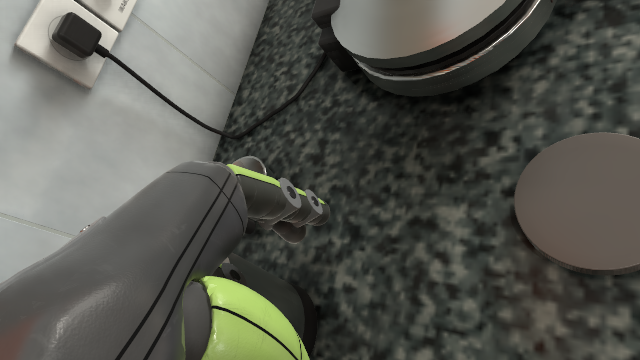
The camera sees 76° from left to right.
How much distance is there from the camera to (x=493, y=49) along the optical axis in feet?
1.226

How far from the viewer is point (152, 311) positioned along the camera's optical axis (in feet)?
0.262

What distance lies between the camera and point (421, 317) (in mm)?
362

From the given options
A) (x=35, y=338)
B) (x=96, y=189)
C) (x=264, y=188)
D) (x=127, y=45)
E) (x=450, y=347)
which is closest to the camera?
(x=35, y=338)

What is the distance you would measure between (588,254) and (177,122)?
513 mm

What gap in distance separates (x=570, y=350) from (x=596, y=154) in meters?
0.148

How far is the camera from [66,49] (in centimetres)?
46.8

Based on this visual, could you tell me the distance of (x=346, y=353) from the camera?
15.26 inches

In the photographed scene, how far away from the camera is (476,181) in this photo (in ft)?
1.262

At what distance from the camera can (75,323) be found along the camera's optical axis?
0.069m

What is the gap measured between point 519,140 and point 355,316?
0.736ft

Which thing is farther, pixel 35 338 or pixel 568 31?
pixel 568 31

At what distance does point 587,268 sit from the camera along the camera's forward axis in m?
0.294

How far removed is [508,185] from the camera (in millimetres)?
366

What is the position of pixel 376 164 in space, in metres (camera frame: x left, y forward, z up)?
(-0.063, 0.458, 0.017)

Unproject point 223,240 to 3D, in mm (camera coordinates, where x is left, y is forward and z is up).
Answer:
(27, 116, -17)

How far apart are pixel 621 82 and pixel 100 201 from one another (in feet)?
1.822

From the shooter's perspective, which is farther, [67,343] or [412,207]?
[412,207]

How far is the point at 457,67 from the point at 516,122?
0.075 meters

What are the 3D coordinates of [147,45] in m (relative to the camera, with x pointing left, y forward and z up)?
(0.232, 0.557, 0.181)

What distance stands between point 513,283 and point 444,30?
0.220m

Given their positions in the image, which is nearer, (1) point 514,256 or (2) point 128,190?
(1) point 514,256

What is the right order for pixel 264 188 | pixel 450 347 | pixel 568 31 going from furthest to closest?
1. pixel 568 31
2. pixel 450 347
3. pixel 264 188
